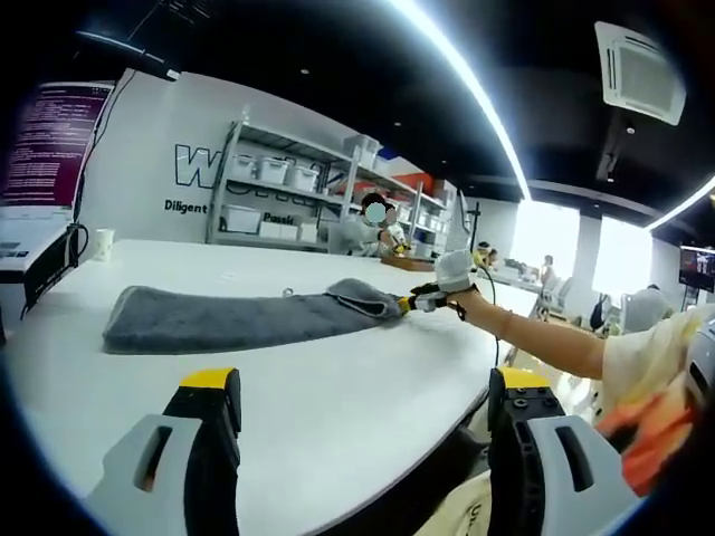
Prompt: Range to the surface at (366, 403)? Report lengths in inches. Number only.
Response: 8.6

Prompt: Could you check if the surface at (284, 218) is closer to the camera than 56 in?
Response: No.

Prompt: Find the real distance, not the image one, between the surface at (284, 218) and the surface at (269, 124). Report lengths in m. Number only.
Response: 1.275

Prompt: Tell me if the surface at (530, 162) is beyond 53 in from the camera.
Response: Yes.

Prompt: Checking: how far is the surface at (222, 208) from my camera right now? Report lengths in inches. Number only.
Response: 85.3

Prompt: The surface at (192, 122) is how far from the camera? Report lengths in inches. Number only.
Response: 68.7

